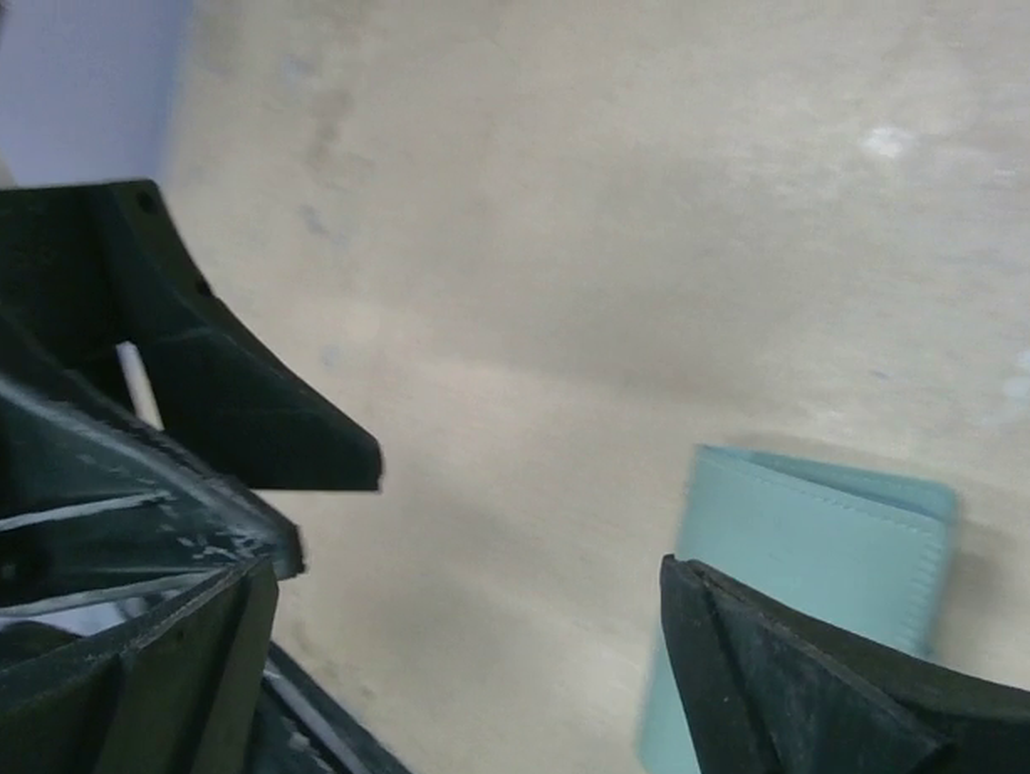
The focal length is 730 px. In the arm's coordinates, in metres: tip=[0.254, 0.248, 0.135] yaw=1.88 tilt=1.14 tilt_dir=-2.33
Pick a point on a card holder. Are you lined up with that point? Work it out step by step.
Card holder: at (827, 533)
Going straight down, the gripper lands at: (747, 571)
Error right in the picture: about 0.026 m
Error up in the picture: about 0.012 m
Picture right, in the arm's axes = (cos(yaw), sin(yaw)) = (cos(1.88), sin(1.88)) = (-0.304, 0.953)
Picture up, in the arm's axes = (-sin(yaw), cos(yaw)) = (-0.953, -0.304)
Move = error right * picture right + error up * picture up = 0.026 * (-0.304, 0.953) + 0.012 * (-0.953, -0.304) = (-0.019, 0.021) m
Target = tip + move = (0.254, 0.248) + (-0.019, 0.021) = (0.235, 0.269) m
Length of the move = sqrt((-0.019)^2 + 0.021^2) = 0.028 m
Lined up (within 0.02 m)? 0.028 >= 0.02, so no
